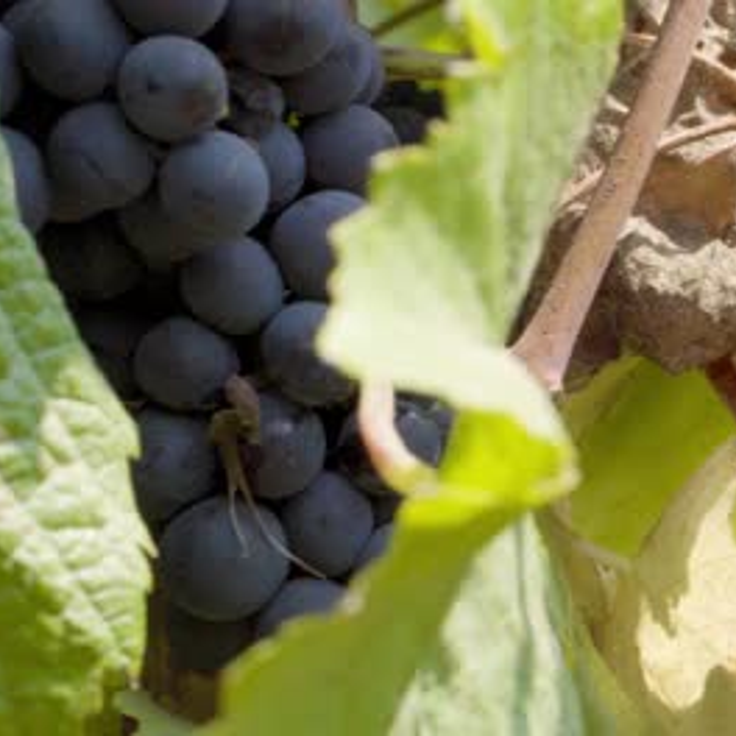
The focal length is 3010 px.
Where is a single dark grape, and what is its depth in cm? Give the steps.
Pixel: (221, 558)
Edges: (160, 572), (285, 542)
Apparent size = √((285 - 160)² + (572 - 542)²) = 129 px
Physical size ≈ 1.5 cm
Depth = focal length · physical size / apparent size = 3010 · 1.5 / 129 = 35.0 cm
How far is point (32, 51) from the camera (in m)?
0.334
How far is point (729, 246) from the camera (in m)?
0.382
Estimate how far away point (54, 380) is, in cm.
32.1
